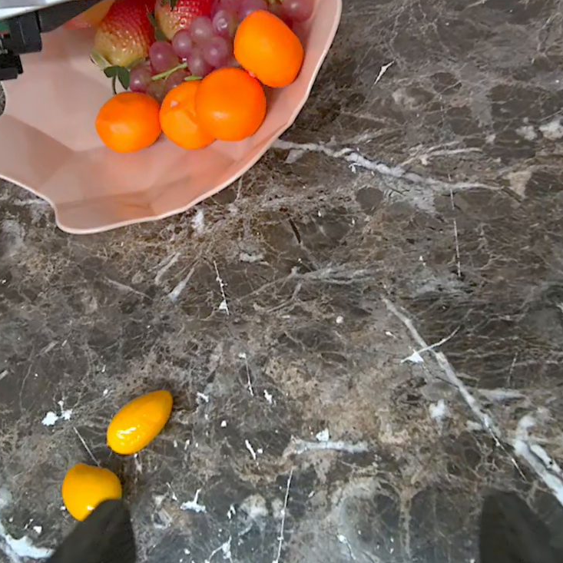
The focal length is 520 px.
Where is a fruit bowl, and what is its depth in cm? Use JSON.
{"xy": [40, 147], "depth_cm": 34.2}
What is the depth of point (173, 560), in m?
0.28
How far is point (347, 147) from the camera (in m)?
0.33
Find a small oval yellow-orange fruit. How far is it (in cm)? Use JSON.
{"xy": [91, 484], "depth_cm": 28.4}
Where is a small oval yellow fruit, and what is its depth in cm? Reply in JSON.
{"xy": [137, 422], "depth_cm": 28.5}
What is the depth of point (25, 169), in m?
0.33
